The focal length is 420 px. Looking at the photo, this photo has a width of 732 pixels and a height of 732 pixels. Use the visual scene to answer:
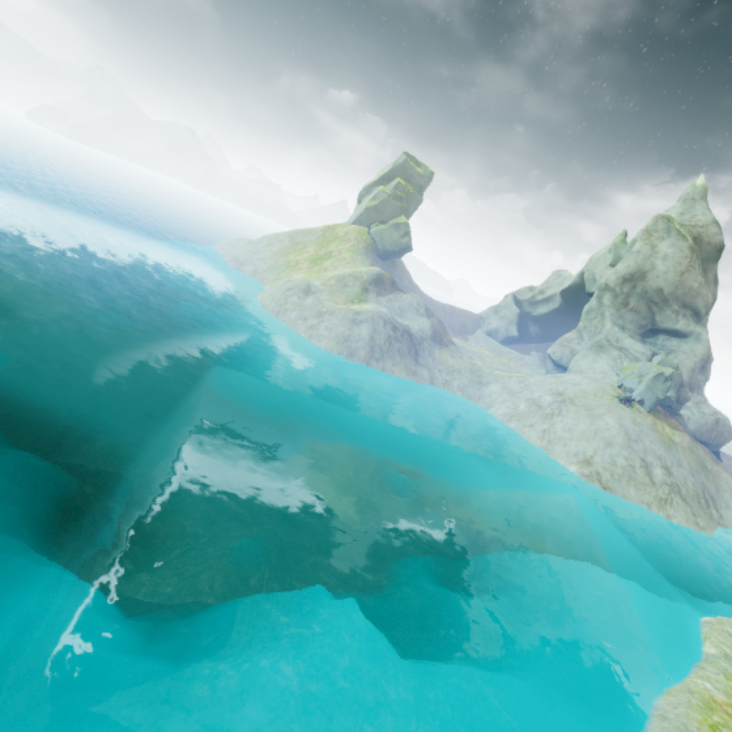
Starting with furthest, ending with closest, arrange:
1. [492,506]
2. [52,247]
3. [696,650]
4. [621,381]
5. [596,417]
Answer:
[52,247]
[621,381]
[596,417]
[492,506]
[696,650]

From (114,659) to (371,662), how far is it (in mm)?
6776

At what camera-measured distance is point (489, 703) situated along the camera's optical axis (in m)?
12.3

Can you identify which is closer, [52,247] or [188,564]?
[188,564]

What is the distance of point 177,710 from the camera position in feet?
32.3

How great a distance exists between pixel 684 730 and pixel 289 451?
79.0ft

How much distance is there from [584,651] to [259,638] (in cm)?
1310

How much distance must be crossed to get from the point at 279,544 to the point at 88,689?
1243cm

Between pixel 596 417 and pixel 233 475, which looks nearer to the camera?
pixel 233 475

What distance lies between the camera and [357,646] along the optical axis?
12.4 m

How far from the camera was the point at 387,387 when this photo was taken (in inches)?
1542

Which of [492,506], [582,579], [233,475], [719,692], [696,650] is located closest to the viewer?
[719,692]

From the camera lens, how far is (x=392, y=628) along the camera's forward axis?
17587 mm

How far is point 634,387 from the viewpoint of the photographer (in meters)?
41.9

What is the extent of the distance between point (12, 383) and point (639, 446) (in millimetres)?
47560

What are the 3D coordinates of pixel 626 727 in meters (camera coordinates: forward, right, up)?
(13.64, 8.57, -11.86)

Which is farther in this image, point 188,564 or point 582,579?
point 582,579

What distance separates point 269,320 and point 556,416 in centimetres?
2976

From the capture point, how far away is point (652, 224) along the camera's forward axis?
4999 cm

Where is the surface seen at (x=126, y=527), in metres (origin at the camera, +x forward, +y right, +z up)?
(20.40, -11.61, -7.82)

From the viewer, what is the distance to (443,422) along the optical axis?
127 feet

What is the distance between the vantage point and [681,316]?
49.0 m

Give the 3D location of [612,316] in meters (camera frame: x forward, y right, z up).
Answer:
(50.07, 29.72, 5.92)
